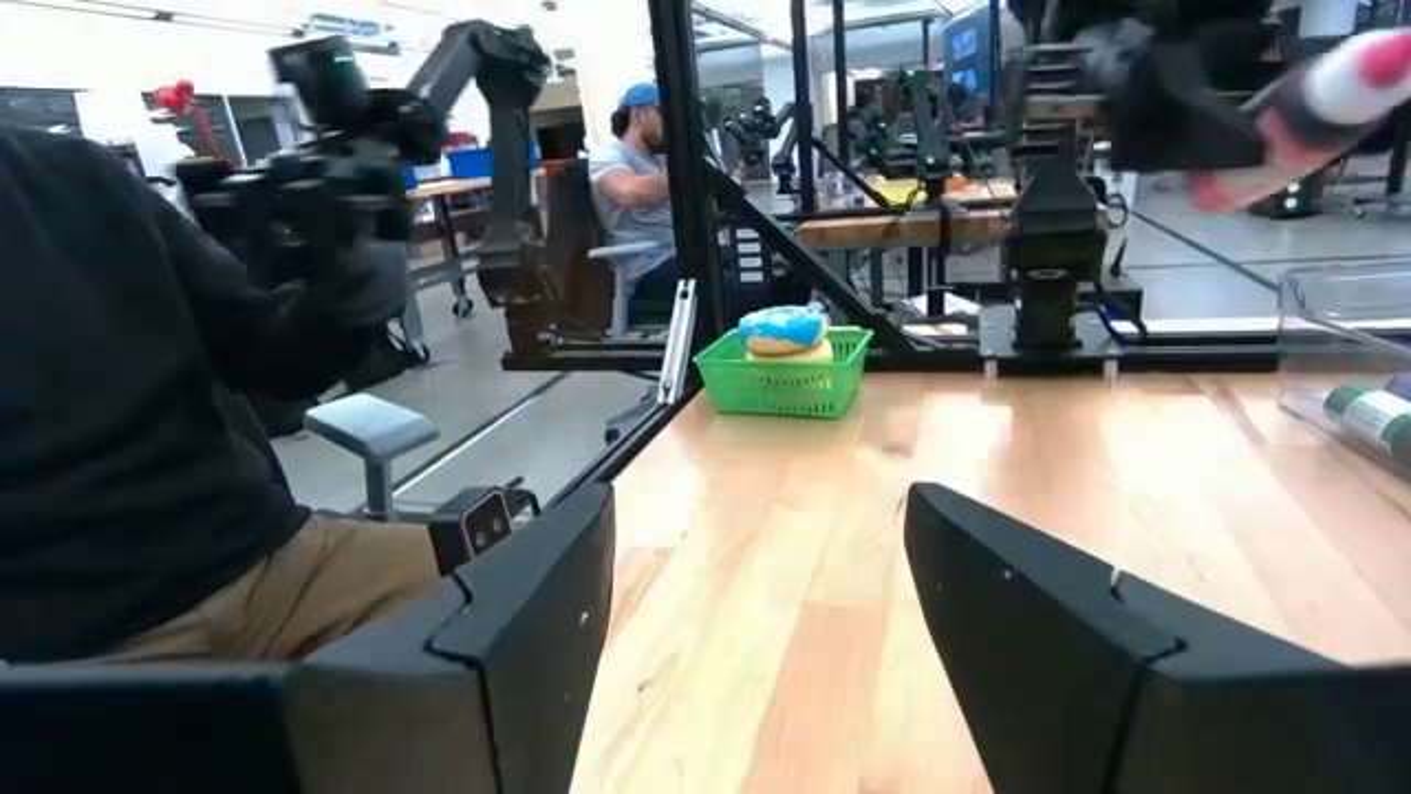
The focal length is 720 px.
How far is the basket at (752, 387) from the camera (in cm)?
65.6
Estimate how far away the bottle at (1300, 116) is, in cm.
30.5
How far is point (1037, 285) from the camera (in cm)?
68.2
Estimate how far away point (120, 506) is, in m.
0.649
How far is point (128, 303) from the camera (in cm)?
67.4
